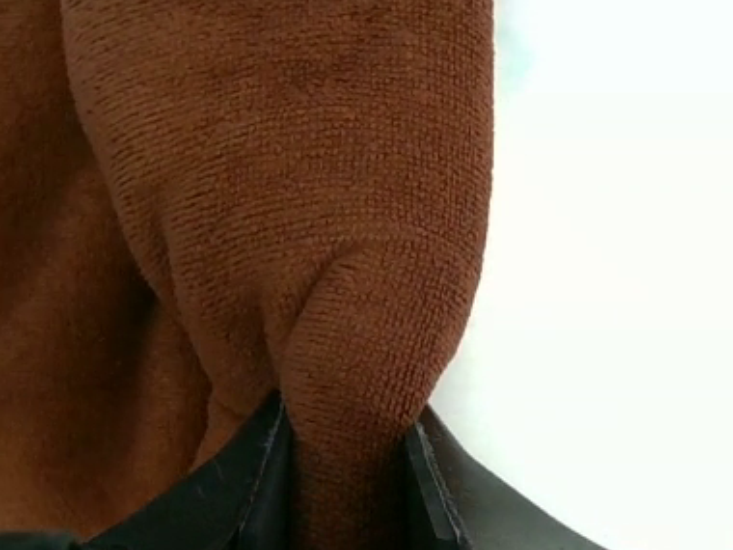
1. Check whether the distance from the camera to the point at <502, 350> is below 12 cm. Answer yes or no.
no
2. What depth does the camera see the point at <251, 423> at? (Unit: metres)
0.12 m
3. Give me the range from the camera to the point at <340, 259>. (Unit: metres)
0.13 m
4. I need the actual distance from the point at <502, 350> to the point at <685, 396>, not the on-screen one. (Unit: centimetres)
5 cm
